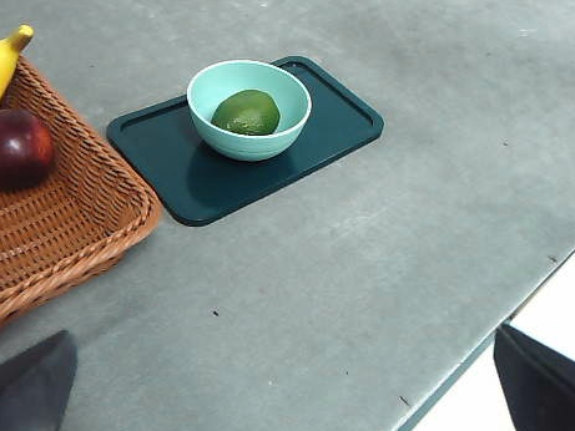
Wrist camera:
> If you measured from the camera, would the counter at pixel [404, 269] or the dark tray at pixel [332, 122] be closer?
It looks like the counter is nearer.
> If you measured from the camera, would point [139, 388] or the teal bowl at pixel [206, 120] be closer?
It looks like point [139, 388] is nearer.
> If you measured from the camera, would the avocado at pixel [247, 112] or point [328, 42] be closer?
It looks like the avocado at pixel [247, 112] is nearer.
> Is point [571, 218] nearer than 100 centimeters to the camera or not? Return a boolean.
True
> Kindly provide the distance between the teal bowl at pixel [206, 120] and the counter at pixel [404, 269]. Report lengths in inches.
approx 9.5 inches
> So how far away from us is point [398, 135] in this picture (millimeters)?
About 628 millimeters from the camera.
